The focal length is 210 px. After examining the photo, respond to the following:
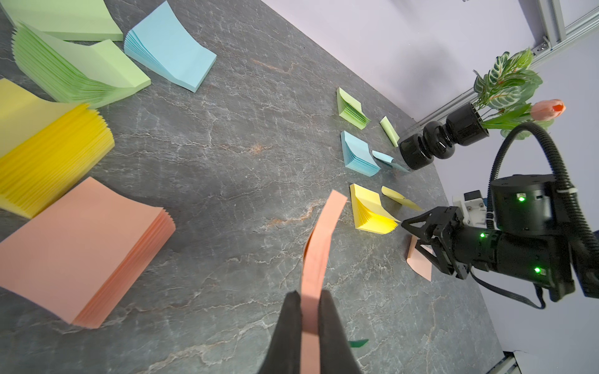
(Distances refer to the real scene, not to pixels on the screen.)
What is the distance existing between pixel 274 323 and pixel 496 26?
2.837 ft

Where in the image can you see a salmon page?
[320,242]

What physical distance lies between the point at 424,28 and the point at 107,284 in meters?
0.769

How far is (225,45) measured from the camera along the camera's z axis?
0.332m

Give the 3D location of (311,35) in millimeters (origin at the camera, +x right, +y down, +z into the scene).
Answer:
(24, -359, 542)

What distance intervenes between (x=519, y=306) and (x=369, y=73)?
2.383ft

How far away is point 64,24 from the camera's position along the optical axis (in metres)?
0.197

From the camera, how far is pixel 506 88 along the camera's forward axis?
0.467 metres

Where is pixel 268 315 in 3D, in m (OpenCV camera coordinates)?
(-0.035, 0.128, 0.220)

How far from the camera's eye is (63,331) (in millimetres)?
139

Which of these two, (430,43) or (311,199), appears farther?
(430,43)

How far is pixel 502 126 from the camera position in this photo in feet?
1.476

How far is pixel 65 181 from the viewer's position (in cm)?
15.6

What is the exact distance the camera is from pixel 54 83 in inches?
6.49

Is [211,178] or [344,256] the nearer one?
[211,178]

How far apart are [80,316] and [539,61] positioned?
107.2 centimetres

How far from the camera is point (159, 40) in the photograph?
0.807 ft
